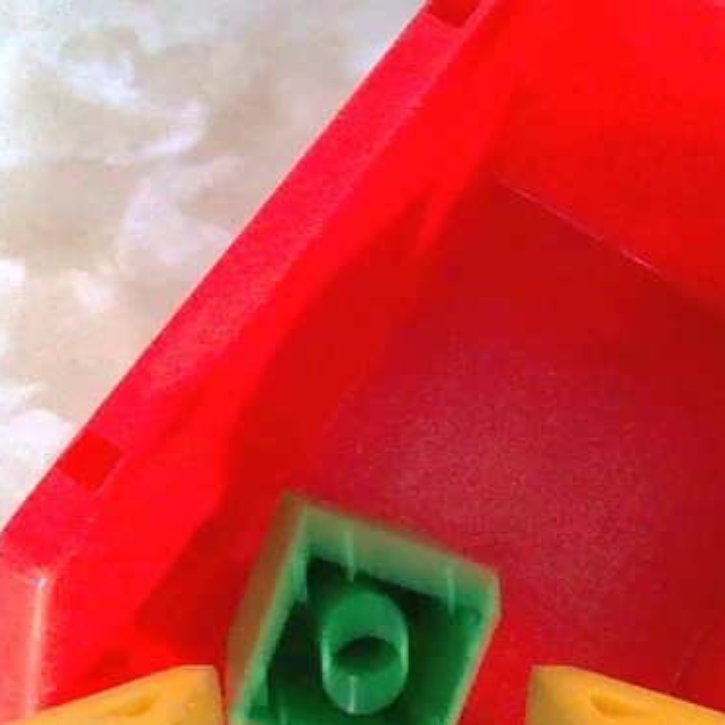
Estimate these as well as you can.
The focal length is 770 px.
Input: Fingertips to the long bright red plastic tray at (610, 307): how far? [centimetres] No need to be exact.
Output: 13
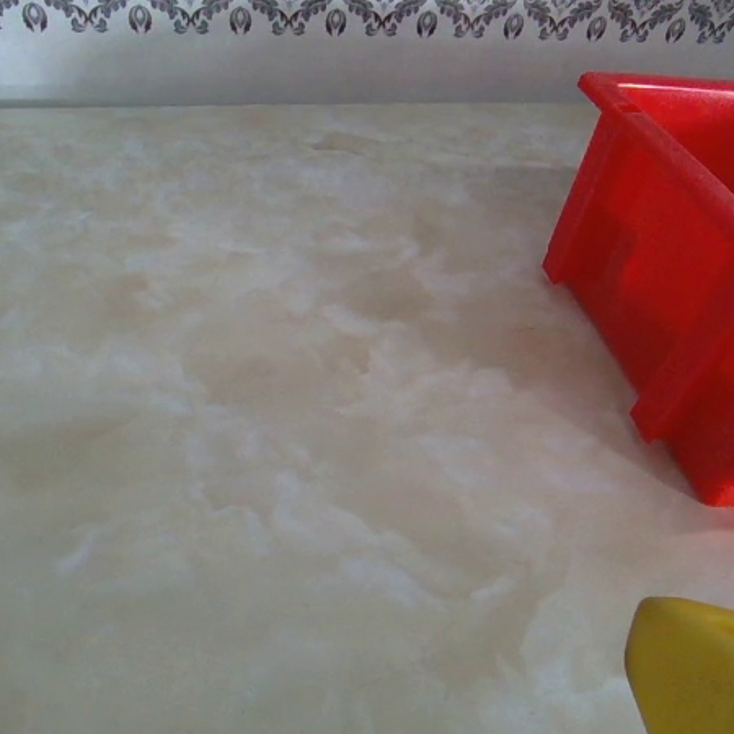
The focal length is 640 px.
Input: Fingertips to the long bright red plastic tray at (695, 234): how far? [centimetres] No need to be exact.
Output: 18
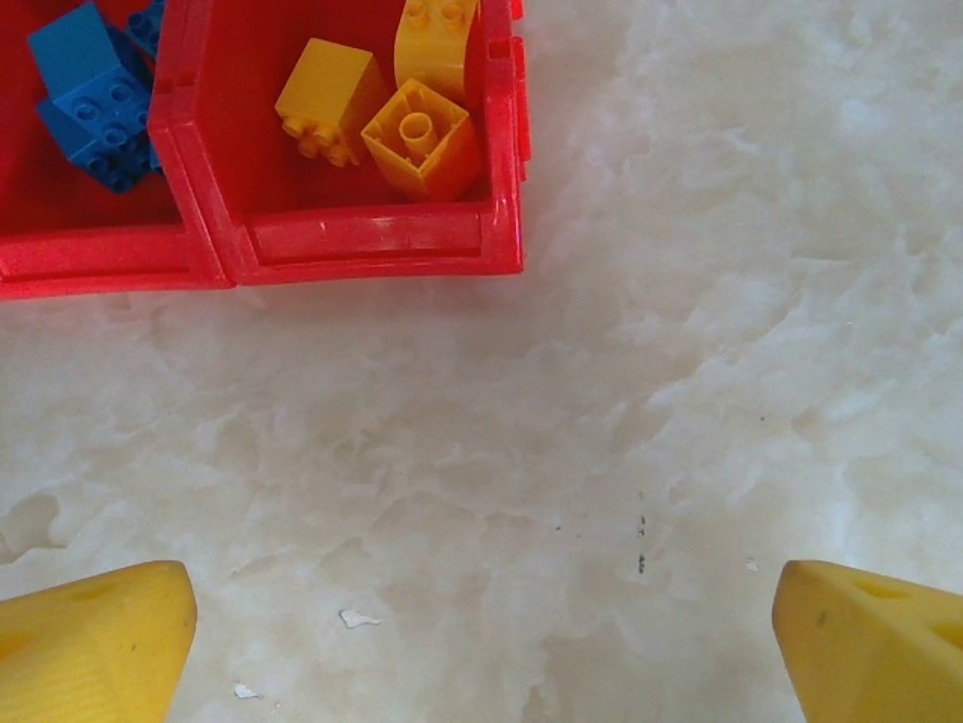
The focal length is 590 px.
Input: Fingertips to the blue brick at (95, 74): how far? [centimetres] No need to be exact.
Output: 26
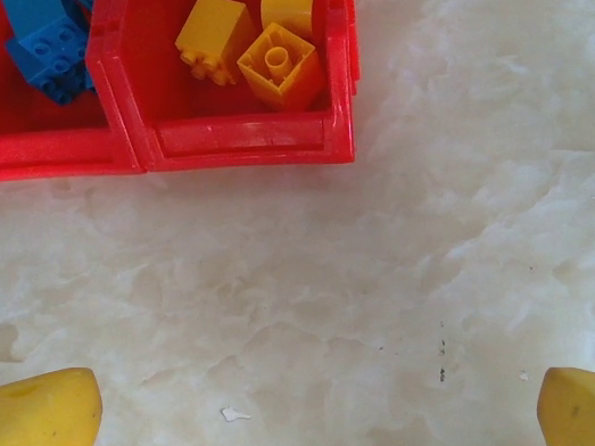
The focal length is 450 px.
Input: Fingertips to the blue brick at (48, 23): how far? [centimetres] No need to be exact.
Output: 26
